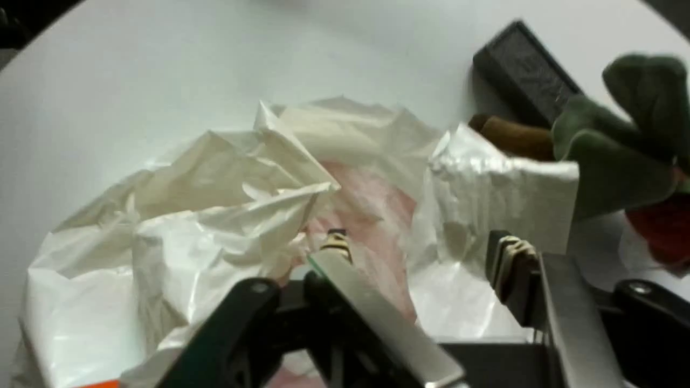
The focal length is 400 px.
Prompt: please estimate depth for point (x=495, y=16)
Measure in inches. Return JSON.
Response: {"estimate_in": 15.5}

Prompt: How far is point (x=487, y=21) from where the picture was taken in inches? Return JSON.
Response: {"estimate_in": 15.5}

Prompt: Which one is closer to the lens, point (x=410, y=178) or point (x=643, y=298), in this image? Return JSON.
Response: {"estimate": "point (x=643, y=298)"}

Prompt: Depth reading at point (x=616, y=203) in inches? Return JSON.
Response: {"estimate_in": 11.2}

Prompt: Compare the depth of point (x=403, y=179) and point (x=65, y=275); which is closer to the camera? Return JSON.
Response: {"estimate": "point (x=65, y=275)"}

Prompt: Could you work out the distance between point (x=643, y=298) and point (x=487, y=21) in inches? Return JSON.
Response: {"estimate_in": 13.8}

